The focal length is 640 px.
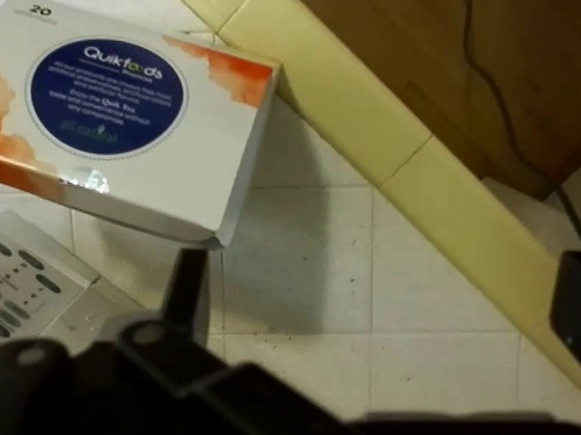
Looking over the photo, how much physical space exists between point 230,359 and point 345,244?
0.406 feet

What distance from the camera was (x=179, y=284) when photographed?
5.39 inches

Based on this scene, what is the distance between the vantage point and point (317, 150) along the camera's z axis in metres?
0.451

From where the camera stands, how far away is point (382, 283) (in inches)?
18.61

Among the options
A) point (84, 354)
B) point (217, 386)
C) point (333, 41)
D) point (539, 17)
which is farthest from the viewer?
point (539, 17)

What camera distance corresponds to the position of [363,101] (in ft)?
1.449

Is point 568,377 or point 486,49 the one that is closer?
point 568,377

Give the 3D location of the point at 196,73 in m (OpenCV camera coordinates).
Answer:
(-0.044, -0.067, 0.294)

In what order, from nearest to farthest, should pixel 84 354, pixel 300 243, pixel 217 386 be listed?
1. pixel 217 386
2. pixel 84 354
3. pixel 300 243

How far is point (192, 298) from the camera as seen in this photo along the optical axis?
131 mm

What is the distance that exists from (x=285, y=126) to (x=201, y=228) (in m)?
0.199

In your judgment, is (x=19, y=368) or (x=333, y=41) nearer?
(x=19, y=368)

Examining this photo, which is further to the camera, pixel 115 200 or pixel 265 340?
pixel 265 340

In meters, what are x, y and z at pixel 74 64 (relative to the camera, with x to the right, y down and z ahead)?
(-0.095, -0.068, 0.278)

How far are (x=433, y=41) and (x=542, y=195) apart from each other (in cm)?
41.0

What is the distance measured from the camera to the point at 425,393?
1.614 feet

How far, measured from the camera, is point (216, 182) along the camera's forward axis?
269 millimetres

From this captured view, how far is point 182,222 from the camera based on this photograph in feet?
0.861

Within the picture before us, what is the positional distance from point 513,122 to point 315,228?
104.6 cm

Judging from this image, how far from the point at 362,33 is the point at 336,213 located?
95.3 cm

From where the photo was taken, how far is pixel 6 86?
0.874ft

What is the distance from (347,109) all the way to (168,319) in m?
0.337

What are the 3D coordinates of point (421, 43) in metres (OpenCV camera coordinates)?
(0.270, -0.361, 1.339)
